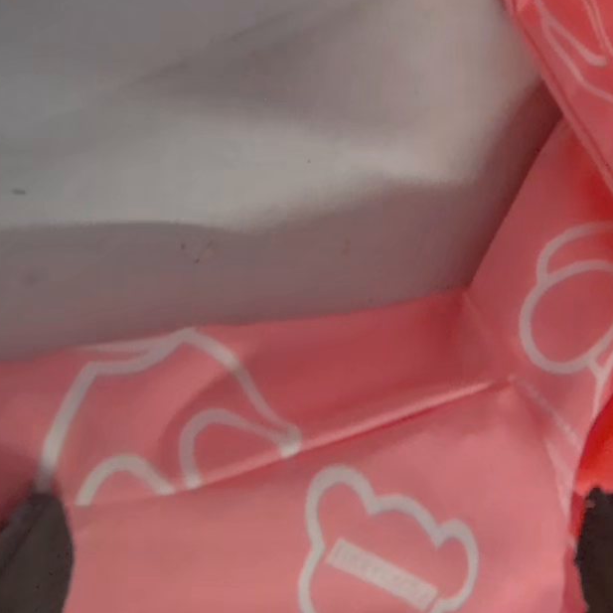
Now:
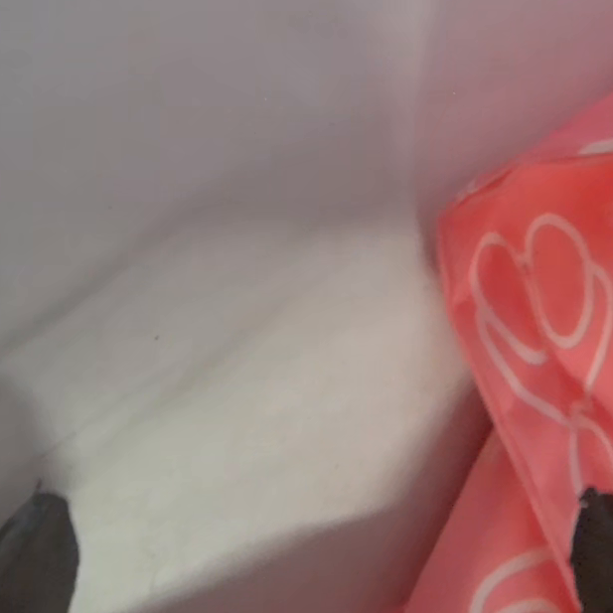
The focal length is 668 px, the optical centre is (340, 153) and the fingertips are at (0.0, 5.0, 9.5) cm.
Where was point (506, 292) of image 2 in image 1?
[566, 9]
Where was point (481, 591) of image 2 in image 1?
[547, 249]
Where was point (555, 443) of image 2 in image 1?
out of view
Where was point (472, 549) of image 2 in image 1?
[541, 215]
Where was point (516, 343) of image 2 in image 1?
[579, 46]
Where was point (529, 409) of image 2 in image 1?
[593, 97]
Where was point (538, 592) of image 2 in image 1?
[603, 255]
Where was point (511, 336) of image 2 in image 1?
[574, 40]
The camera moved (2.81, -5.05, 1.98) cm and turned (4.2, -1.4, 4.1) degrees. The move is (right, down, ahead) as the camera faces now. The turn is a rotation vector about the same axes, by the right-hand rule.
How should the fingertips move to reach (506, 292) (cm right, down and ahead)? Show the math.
Match in image 1: (566, 9)
Lens distortion: small
Without the rotation = (566, 9) rotated by (-4.2, 1.4, -4.1) degrees = (572, 42)
Shift in y = 42 − 292 = -250 px
Pixels from centre = 42 − 153 = -111 px
Depth = (focal length × move down − pixels from centre × move ahead) ÷ shift = (668 × (-5.05) − (-111) × 1.98) ÷ (-250) = (-3373.4 − (-219.78)) ÷ (-250) = -3153.62 ÷ (-250) = 12.6 cm
Right of the camera = (x − centre x) × depth ÷ focal length = (506 − 340) × 12.6 ÷ 668 = 3.1 cm
Down from the camera = (y − centre y) × depth ÷ focal length = (292 − 153) × 12.6 ÷ 668 = 2.6 cm
Offset = (right, down, depth) − fingertips = (3.1, 2.6, 12.6) − (0.0, 5.0, 9.5) = (3.1, -2.4, 3.1) cm
Would closing now pinch that exact spot? no
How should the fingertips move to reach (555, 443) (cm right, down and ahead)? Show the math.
Match in image 1: out of view, so can't triangulate
Estimated depth ≈ 13.0 cm
Right of the camera ≈ 4.2 cm
Down from the camera ≈ 5.3 cm
Offset = (right, down, depth) − fingertips = (4.2, 5.3, 13.0) − (0.0, 5.0, 9.5) = (4.2, 0.3, 3.5) cm
Would closing now pinch that exact spot? no
